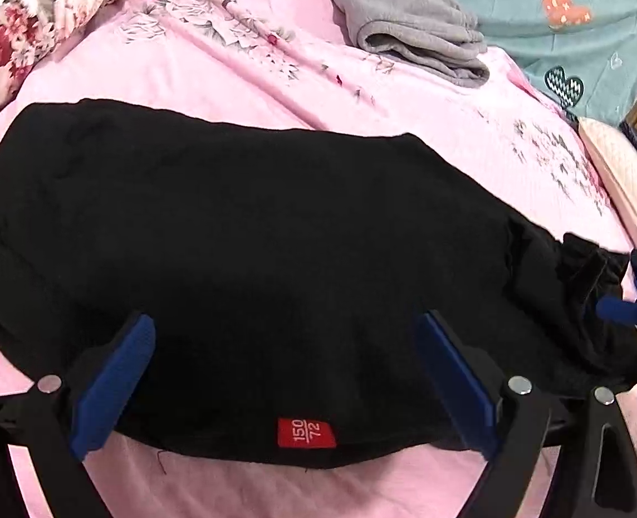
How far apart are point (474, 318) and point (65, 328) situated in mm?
204

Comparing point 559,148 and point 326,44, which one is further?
point 559,148

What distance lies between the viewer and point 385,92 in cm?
33.8

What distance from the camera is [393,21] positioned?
34.3 centimetres

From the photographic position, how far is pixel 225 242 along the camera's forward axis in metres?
0.149

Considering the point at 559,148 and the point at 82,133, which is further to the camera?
the point at 559,148

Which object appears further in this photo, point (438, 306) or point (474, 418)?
point (438, 306)

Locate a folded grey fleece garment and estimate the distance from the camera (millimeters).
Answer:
[411,24], 356 millimeters

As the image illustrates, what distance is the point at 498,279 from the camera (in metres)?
0.212

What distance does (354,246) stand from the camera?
0.181 meters

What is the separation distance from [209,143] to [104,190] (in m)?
0.072

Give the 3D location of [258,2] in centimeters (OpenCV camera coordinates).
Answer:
(-7.3, -34.4, 36.4)

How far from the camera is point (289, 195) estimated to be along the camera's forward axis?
0.185m

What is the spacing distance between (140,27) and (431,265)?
1.142 feet

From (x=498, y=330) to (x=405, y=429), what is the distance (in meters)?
0.099

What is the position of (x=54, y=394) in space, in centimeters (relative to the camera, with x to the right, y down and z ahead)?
(-6.3, 3.6, 6.1)

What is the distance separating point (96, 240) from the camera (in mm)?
119

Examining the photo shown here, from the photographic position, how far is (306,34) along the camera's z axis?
1.144 feet

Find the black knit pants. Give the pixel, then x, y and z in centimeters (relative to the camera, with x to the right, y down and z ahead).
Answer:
(261,255), at (-2.5, -0.2, 15.2)
